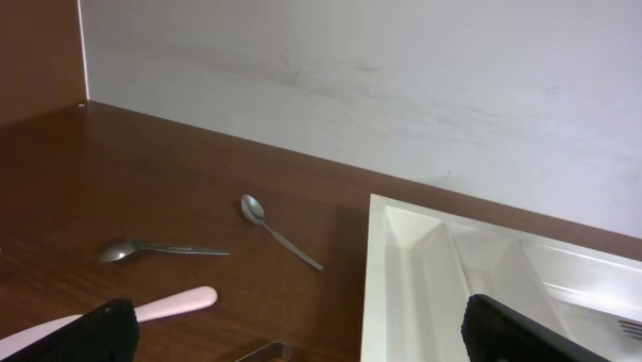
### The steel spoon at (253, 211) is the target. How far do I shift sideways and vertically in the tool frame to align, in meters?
Shift 0.063 meters left and 0.142 meters down.

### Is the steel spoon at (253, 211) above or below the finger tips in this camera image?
In the camera image, the steel spoon at (253, 211) is above the finger tips.

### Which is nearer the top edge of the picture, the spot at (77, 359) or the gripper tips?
The gripper tips are nearer the top of the picture than the spot at (77, 359).

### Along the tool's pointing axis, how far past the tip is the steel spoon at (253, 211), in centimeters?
Roughly 31.3 centimeters.

